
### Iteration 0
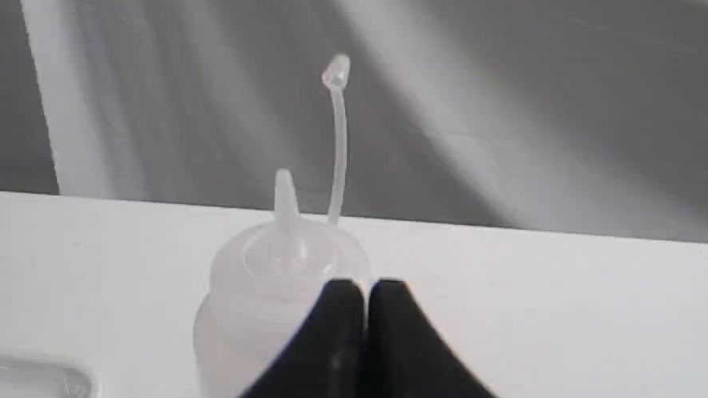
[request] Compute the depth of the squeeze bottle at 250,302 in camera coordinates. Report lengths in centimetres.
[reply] Maybe 22.3 centimetres.
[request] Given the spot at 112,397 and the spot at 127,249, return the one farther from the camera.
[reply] The spot at 127,249, I'd say.

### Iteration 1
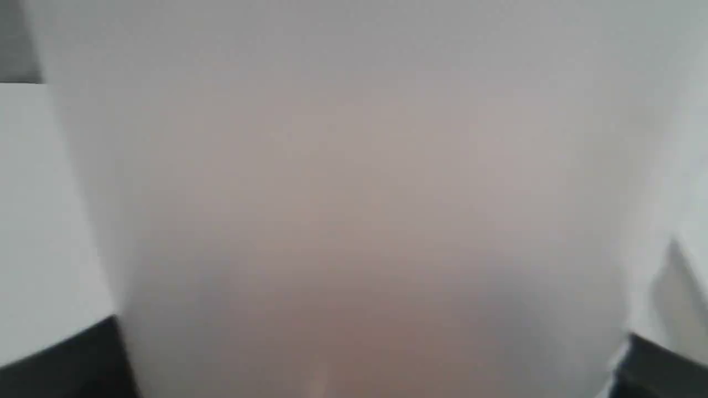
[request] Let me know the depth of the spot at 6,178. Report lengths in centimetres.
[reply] I'd say 29.9 centimetres.
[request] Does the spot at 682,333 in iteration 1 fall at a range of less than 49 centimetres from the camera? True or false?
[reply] True
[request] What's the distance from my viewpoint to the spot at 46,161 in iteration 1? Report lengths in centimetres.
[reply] Close to 31.9 centimetres.
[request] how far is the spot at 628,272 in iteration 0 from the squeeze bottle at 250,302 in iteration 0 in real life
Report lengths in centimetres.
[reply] Looks like 37.6 centimetres.
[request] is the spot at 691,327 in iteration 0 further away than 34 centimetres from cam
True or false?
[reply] True
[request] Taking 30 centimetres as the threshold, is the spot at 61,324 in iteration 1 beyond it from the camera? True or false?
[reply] False
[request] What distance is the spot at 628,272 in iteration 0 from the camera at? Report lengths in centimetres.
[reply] Its depth is about 52.0 centimetres.
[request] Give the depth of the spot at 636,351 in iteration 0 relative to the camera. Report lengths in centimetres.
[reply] Estimated at 45.3 centimetres.
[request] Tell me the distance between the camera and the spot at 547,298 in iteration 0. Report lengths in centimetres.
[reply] Roughly 49.1 centimetres from the viewpoint.
